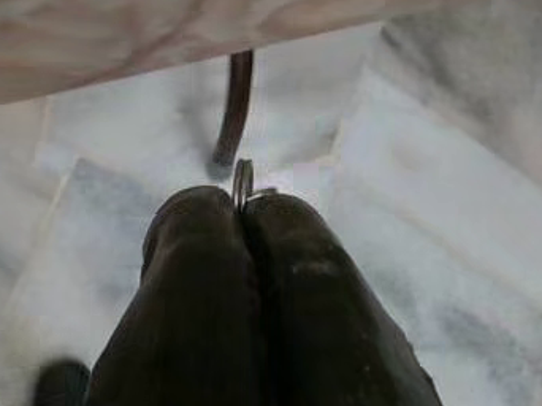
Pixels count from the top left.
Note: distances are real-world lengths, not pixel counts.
d(pixel (263, 286), pixel (11, 275)) ... 62.7 cm
depth of pixel (344, 15) ... 44.0 cm
pixel (11, 275) depth ... 63.5 cm
pixel (344, 15) to pixel (530, 333) dist ... 48.4 cm
pixel (64, 252) distance to camera ... 64.9 cm
pixel (35, 176) depth value ... 65.1 cm
lens-to-pixel (29, 37) distance ... 32.6 cm
